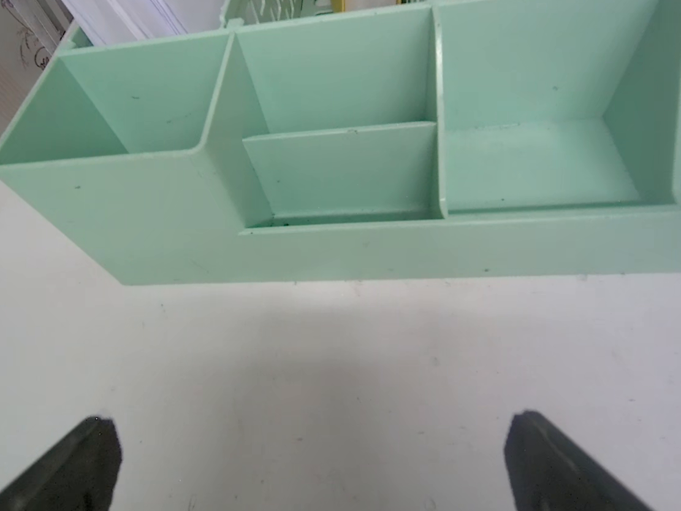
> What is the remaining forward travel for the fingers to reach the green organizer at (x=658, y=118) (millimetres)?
Roughly 82 millimetres ahead of the tips.
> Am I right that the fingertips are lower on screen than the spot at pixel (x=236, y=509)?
No.
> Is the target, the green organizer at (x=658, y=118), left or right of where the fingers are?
Pretty sure it's right.
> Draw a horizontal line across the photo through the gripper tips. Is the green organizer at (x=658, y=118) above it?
Yes.
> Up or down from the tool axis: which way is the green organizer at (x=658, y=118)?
You'd move up.
